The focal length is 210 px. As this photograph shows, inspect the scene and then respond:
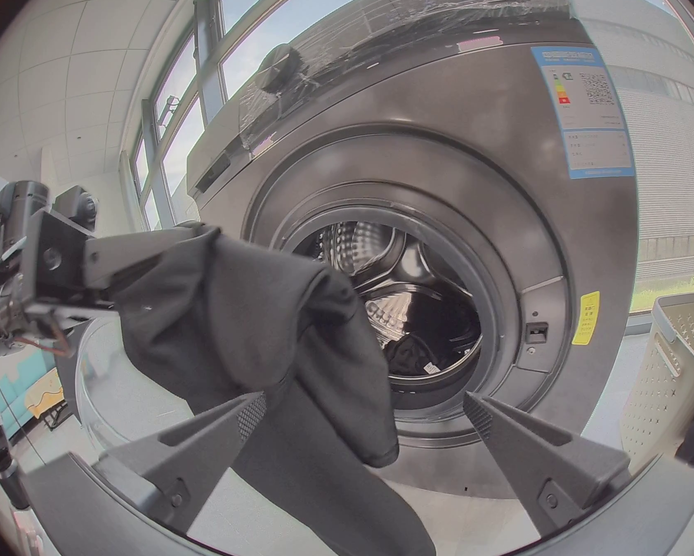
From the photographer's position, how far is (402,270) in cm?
51.7

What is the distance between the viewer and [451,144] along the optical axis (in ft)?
0.467

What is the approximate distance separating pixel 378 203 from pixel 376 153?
0.047m

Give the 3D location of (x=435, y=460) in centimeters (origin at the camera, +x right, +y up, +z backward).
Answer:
(15.5, -32.9, -29.0)

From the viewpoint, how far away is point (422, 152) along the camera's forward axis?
158 mm

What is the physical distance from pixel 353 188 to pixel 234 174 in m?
0.185

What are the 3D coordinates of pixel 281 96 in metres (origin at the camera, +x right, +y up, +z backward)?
(-0.072, 0.193, -0.184)

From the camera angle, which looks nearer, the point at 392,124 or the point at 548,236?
the point at 548,236

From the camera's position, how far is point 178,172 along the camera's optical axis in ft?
5.449

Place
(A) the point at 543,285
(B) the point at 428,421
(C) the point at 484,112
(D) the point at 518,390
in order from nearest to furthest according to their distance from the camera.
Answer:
(C) the point at 484,112
(A) the point at 543,285
(D) the point at 518,390
(B) the point at 428,421

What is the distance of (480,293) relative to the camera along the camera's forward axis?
17.3 cm

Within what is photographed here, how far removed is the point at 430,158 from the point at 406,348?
0.375m

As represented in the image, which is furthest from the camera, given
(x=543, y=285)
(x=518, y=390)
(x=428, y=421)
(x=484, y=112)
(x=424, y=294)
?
(x=424, y=294)

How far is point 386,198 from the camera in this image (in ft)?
0.629

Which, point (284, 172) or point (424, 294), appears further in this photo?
point (424, 294)

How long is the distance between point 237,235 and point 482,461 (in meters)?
0.538

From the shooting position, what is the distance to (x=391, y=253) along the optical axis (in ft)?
1.659

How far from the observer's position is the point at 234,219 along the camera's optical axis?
0.998 ft

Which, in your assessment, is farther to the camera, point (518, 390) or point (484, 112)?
point (518, 390)

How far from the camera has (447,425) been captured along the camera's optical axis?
0.255 meters

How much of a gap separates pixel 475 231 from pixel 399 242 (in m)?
0.328

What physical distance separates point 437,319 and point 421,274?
0.130 m

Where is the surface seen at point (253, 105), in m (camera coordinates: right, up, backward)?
(-0.115, 0.208, -0.208)
